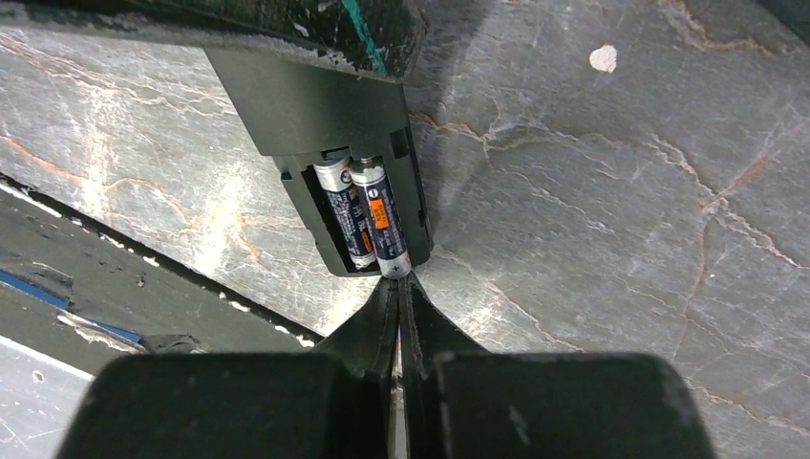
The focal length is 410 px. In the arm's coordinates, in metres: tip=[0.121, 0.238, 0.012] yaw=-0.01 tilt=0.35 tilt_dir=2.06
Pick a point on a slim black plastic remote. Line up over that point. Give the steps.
Slim black plastic remote: at (315, 105)
Spot straight below the gripper: (402, 268)
Offset right in the image ≈ -0.013 m
Offset up in the image ≈ 0.071 m
Image right, in the arm's axes = (cos(yaw), sin(yaw)) = (cos(-0.01), sin(-0.01)) = (1.000, -0.010)
Image up, in the arm's axes = (-sin(yaw), cos(yaw)) = (0.010, 1.000)
Move = offset right · image right + offset up · image up = -0.013 · (1.000, -0.010) + 0.071 · (0.010, 1.000) = (-0.012, 0.071) m
Target = tip + move = (0.121, 0.238) + (-0.012, 0.071) = (0.109, 0.309) m
Distance to move = √((-0.012)² + 0.071²) = 0.072 m
Lined up already (within 0.02 m)? 0.072 ≥ 0.02, so no
